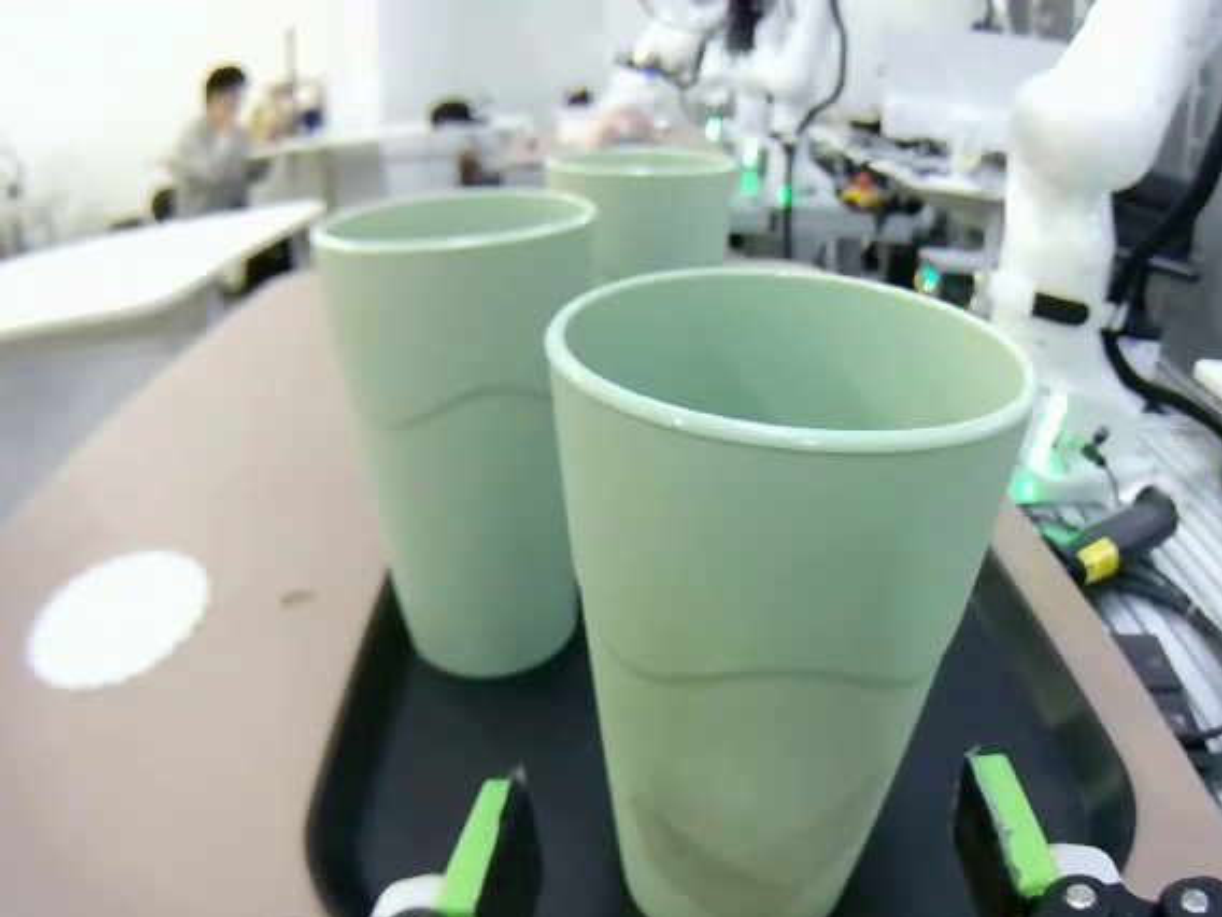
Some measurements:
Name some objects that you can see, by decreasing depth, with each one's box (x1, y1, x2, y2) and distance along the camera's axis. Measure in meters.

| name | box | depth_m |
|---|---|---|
| white table | [254, 114, 534, 207] | 2.648 |
| white table | [809, 127, 1005, 228] | 1.999 |
| white table | [0, 200, 325, 355] | 0.867 |
| green plastic cup | [546, 146, 738, 282] | 0.311 |
| white round coaster | [26, 551, 209, 691] | 0.293 |
| green plastic cup | [312, 189, 594, 678] | 0.195 |

